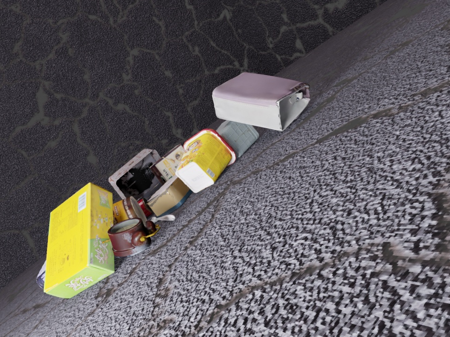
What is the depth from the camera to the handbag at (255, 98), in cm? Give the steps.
Edge pixels: (213, 89), (304, 109)
Physical size parallel to the image plane ≈ 23.1 cm
Size in pixels = sqrt((304 - 213)^2 + (109 - 89)^2) = 93 px
Focal length ≈ 430 px
Distance = focal length * physical size / size in pixels = 430 * 23.1 / 93 = 106.8 cm
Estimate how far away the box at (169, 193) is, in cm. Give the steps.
Edge pixels: (153, 213), (184, 184)
Physical size parallel to the image plane ≈ 11.0 cm
Size in pixels = sqrt((184 - 153)^2 + (213 - 184)^2) = 42 px
Distance = focal length * physical size / size in pixels = 430 * 11.0 / 42 = 112.6 cm
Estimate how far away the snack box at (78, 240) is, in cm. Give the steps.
Edge pixels: (85, 184), (77, 294)
Physical size parallel to the image plane ≈ 24.4 cm
Size in pixels = sqrt((85 - 77)^2 + (294 - 184)^2) = 110 px
Distance = focal length * physical size / size in pixels = 430 * 24.4 / 110 = 95.4 cm
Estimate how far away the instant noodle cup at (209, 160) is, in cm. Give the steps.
Edge pixels: (223, 138), (181, 180)
Physical size parallel to the image plane ≈ 14.5 cm
Size in pixels = sqrt((223 - 181)^2 + (180 - 138)^2) = 59 px
Distance = focal length * physical size / size in pixels = 430 * 14.5 / 59 = 105.7 cm
